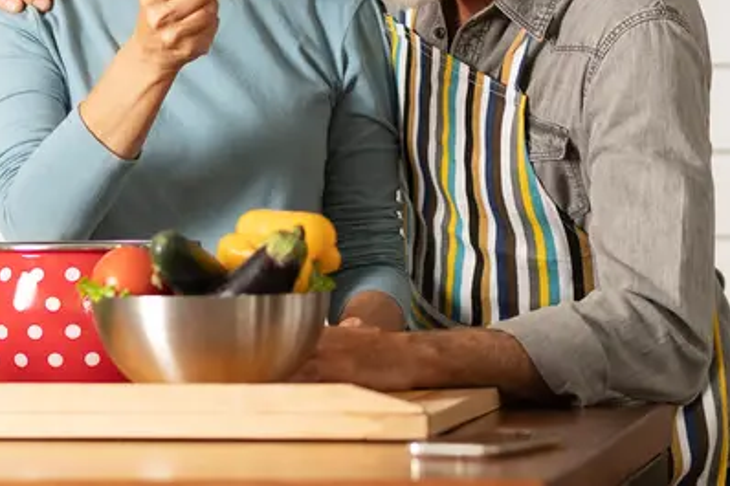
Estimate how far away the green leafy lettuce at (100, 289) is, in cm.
260.9
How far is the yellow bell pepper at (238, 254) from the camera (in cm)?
269.0
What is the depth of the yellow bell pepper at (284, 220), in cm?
272.2
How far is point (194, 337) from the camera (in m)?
2.585
